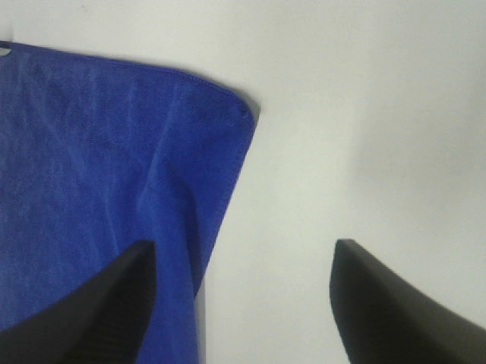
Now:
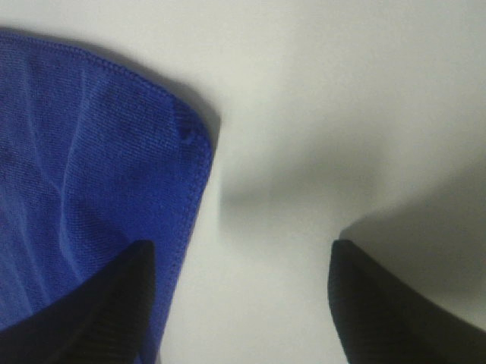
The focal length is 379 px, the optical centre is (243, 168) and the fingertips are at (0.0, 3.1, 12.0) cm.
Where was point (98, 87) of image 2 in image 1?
[186, 93]
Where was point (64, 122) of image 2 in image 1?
[155, 117]
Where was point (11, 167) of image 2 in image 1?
[109, 150]
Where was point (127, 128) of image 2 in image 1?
[204, 115]
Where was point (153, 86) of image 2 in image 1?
[223, 89]
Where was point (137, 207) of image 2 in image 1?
[202, 167]
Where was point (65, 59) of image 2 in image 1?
[163, 77]
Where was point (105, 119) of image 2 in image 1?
[190, 110]
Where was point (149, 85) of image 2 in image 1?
[220, 89]
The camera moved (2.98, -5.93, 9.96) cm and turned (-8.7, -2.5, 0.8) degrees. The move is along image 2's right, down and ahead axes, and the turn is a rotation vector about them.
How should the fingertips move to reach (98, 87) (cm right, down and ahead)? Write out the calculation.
In image 1: (186, 93)
Lens distortion: small
With the camera's turn undone = (186, 93) rotated by (8.7, 2.5, -0.8) degrees = (199, 32)
Parallax in x = 199 - 98 = 101 px
Pixels from centre = 199 - 243 = -44 px
Depth = (focal length · move right - pixels from centre · move ahead) / parallax = (379 · 2.98 - (-44) · 9.96) / 101 = (1129.42 - (-438.24)) / 101 = 1567.66 / 101 = 15.5 cm
Right of the camera = (x - centre x) · depth / focal length = (98 - 243) · 15.5 / 379 = -5.9 cm
Down from the camera = (y - centre y) · depth / focal length = (87 - 168) · 15.5 / 379 = -3.3 cm
From the fingertips = (right, down, depth) - fingertips = (-5.9, -3.3, 15.5) - (0.0, 3.1, 12.0) = (-5.9, -6.4, 3.5) cm
Between the fingers? no
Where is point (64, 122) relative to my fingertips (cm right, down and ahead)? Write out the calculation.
In image 1: (155, 117)
Lens distortion: small
With the camera's turn undone = (155, 117) rotated by (8.7, 2.5, -0.8) degrees = (169, 59)
Parallax in x = 169 - 64 = 105 px
Pixels from centre = 169 - 243 = -74 px
Depth = (focal length · move right - pixels from centre · move ahead) / parallax = (379 · 2.98 - (-74) · 9.96) / 105 = (1129.42 - (-737.04)) / 105 = 1866.46 / 105 = 17.8 cm
Right of the camera = (x - centre x) · depth / focal length = (64 - 243) · 17.8 / 379 = -8.4 cm
Down from the camera = (y - centre y) · depth / focal length = (122 - 168) · 17.8 / 379 = -2.2 cm
From the fingertips = (right, down, depth) - fingertips = (-8.4, -2.2, 17.8) - (0.0, 3.1, 12.0) = (-8.4, -5.3, 5.8) cm
Between the fingers? no
